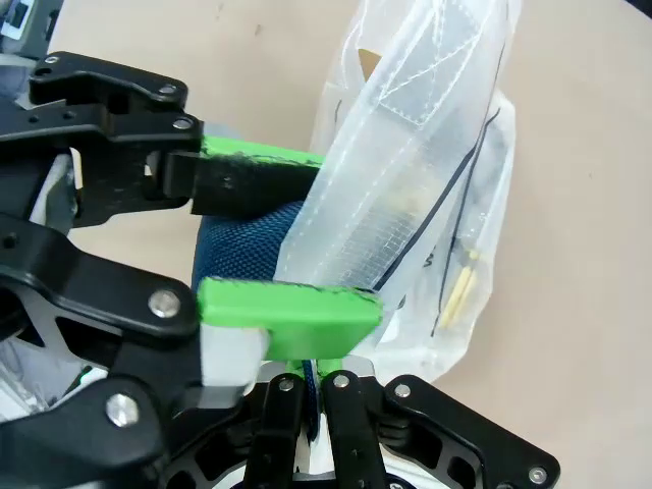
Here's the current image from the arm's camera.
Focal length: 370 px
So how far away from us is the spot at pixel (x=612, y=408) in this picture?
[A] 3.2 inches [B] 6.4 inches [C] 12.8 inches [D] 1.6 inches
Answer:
[C] 12.8 inches
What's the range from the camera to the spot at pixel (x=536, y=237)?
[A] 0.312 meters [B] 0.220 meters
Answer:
[A] 0.312 meters
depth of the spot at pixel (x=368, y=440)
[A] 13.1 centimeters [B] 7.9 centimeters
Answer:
[B] 7.9 centimeters
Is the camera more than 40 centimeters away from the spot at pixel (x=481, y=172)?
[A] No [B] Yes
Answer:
[A] No
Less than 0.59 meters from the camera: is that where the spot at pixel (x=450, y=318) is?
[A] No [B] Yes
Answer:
[B] Yes
